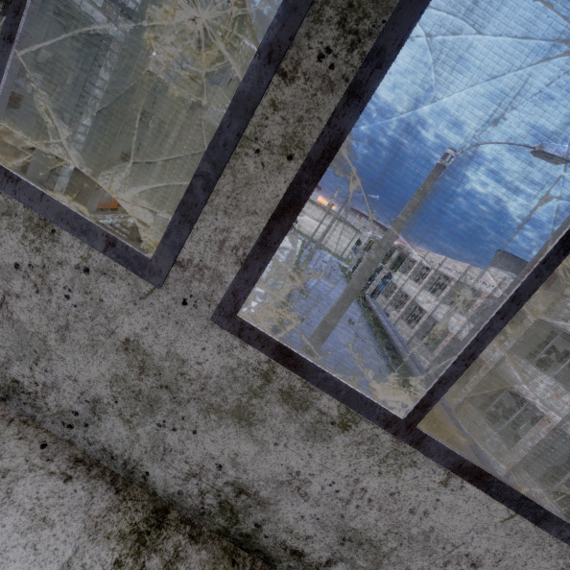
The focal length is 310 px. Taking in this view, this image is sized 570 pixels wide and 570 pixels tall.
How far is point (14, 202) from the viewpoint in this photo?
104 cm

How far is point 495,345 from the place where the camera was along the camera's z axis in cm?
1775

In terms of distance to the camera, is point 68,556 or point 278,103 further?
point 68,556

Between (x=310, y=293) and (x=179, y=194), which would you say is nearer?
(x=179, y=194)

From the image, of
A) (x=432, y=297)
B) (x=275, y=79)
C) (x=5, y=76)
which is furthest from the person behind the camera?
(x=432, y=297)

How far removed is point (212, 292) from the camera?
1.05 m

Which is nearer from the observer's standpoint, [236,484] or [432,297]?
[236,484]

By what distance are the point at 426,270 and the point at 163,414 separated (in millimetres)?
40925

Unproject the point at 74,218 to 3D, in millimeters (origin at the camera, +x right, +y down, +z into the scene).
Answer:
(-727, -231, 1034)

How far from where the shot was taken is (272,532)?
1264 mm

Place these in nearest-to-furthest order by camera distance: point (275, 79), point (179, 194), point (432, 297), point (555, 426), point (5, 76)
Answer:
point (275, 79), point (5, 76), point (555, 426), point (179, 194), point (432, 297)

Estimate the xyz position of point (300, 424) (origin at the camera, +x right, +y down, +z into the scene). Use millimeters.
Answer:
(56, 508, 1138)

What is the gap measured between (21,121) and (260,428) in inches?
1118

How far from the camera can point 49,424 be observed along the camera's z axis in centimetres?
125

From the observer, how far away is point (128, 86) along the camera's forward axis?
7.05m

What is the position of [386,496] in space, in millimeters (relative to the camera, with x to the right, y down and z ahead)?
(375, 786, 1175)

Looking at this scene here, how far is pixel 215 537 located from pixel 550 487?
802 inches

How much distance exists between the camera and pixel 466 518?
1164mm

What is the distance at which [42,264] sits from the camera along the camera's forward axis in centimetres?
108

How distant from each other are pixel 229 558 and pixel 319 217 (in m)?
75.1

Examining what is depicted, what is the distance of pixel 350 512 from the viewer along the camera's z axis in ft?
3.96

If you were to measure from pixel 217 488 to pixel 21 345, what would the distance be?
950 mm

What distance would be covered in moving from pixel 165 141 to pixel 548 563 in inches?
558
